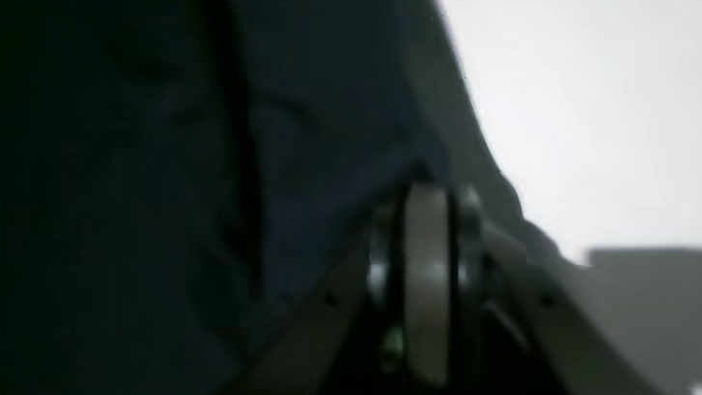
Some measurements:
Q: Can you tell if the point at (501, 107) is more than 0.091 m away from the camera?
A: yep
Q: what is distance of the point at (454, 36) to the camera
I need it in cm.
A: In this image, the depth of the point at (454, 36) is roughly 18.6 cm.
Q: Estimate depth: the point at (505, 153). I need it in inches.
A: The depth of the point at (505, 153) is 7.0 in.
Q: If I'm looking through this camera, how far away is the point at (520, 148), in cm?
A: Looking through the camera, the point at (520, 148) is about 17.7 cm away.
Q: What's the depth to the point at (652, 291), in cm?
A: Relative to the camera, the point at (652, 291) sits at a depth of 16.3 cm.
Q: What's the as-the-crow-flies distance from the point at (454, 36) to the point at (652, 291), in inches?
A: The vector from the point at (454, 36) to the point at (652, 291) has a length of 4.3 in.
